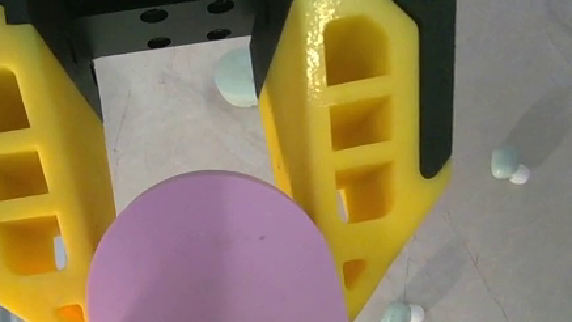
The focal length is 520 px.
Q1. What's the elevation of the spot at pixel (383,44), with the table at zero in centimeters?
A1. 26.6cm.

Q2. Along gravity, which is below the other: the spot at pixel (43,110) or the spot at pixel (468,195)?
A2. The spot at pixel (468,195).

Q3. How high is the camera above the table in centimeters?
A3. 34.2cm.

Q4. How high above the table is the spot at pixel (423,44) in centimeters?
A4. 26.5cm.

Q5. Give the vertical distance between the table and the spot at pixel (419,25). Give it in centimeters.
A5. 26.6cm.

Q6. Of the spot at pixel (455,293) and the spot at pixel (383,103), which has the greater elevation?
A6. The spot at pixel (383,103).

